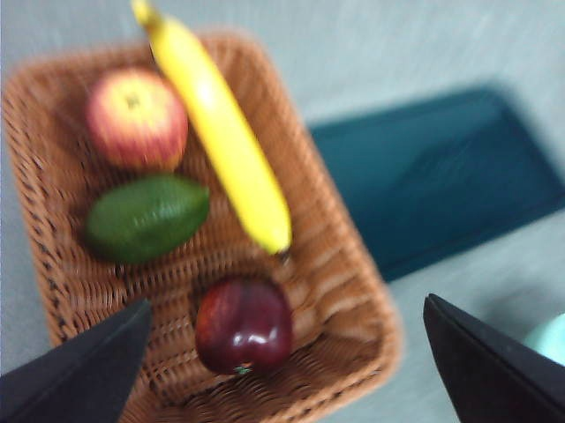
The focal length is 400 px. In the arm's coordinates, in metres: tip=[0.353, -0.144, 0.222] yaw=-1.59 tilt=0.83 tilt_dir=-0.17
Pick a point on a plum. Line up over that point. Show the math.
Plum: at (244, 323)
Spot straight below the gripper: (256, 358)
Gap right in the picture ≈ -0.008 m
Gap up in the picture ≈ 0.019 m
Picture right, in the arm's axes = (cos(yaw), sin(yaw)) = (cos(-1.59), sin(-1.59)) = (-0.019, -1.000)
Picture up, in the arm's axes = (-sin(yaw), cos(yaw)) = (1.000, -0.019)
Move = gap right * picture right + gap up * picture up = -0.008 * (-0.019, -1.000) + 0.019 * (1.000, -0.019) = (0.019, 0.008) m
Goal = tip + move = (0.353, -0.144) + (0.019, 0.008) = (0.372, -0.136) m
Length of the move = sqrt(0.019^2 + 0.008^2) = 0.021 m
Already lined up (within 0.02 m)? 0.021 >= 0.02, so no
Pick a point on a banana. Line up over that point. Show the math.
Banana: at (222, 133)
Spot straight below the gripper: (256, 358)
Gap right in the picture ≈ -0.031 m
Gap up in the picture ≈ 0.160 m
Picture right, in the arm's axes = (cos(yaw), sin(yaw)) = (cos(-1.59), sin(-1.59)) = (-0.019, -1.000)
Picture up, in the arm's axes = (-sin(yaw), cos(yaw)) = (1.000, -0.019)
Move = gap right * picture right + gap up * picture up = -0.031 * (-0.019, -1.000) + 0.160 * (1.000, -0.019) = (0.161, 0.028) m
Goal = tip + move = (0.353, -0.144) + (0.161, 0.028) = (0.514, -0.116) m
Length of the move = sqrt(0.161^2 + 0.028^2) = 0.163 m
Already lined up (within 0.02 m)? 0.163 >= 0.02, so no
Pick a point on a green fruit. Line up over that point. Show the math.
Green fruit: at (146, 218)
Spot straight below the gripper: (256, 358)
Gap right in the picture ≈ -0.075 m
Gap up in the picture ≈ 0.085 m
Picture right, in the arm's axes = (cos(yaw), sin(yaw)) = (cos(-1.59), sin(-1.59)) = (-0.019, -1.000)
Picture up, in the arm's axes = (-sin(yaw), cos(yaw)) = (1.000, -0.019)
Move = gap right * picture right + gap up * picture up = -0.075 * (-0.019, -1.000) + 0.085 * (1.000, -0.019) = (0.086, 0.073) m
Goal = tip + move = (0.353, -0.144) + (0.086, 0.073) = (0.439, -0.071) m
Length of the move = sqrt(0.086^2 + 0.073^2) = 0.113 m
Already lined up (within 0.02 m)? 0.113 >= 0.02, so no
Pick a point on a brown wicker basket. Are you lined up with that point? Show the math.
Brown wicker basket: at (39, 229)
Spot straight below the gripper: (256, 358)
Gap right in the picture ≈ -0.136 m
Gap up in the picture ≈ 0.073 m
Picture right, in the arm's axes = (cos(yaw), sin(yaw)) = (cos(-1.59), sin(-1.59)) = (-0.019, -1.000)
Picture up, in the arm's axes = (-sin(yaw), cos(yaw)) = (1.000, -0.019)
Move = gap right * picture right + gap up * picture up = -0.136 * (-0.019, -1.000) + 0.073 * (1.000, -0.019) = (0.076, 0.135) m
Goal = tip + move = (0.353, -0.144) + (0.076, 0.135) = (0.429, -0.009) m
Length of the move = sqrt(0.076^2 + 0.135^2) = 0.155 m
Lined up (within 0.02 m)? 0.155 >= 0.02, so no
